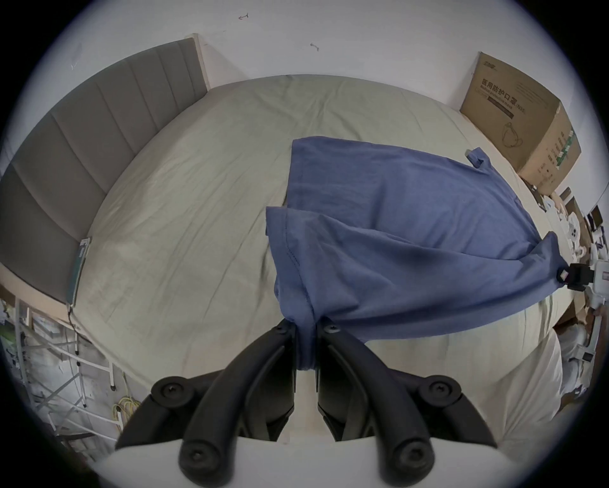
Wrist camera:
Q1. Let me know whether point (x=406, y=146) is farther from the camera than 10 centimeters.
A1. yep

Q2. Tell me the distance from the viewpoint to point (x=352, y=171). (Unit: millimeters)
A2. 254 millimeters

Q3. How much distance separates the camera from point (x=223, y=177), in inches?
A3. 10.1 inches

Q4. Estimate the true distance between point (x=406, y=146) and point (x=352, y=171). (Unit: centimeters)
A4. 17.8 centimeters

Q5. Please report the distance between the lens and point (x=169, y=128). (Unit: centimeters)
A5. 41.7 centimeters

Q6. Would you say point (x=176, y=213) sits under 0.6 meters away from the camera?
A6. yep

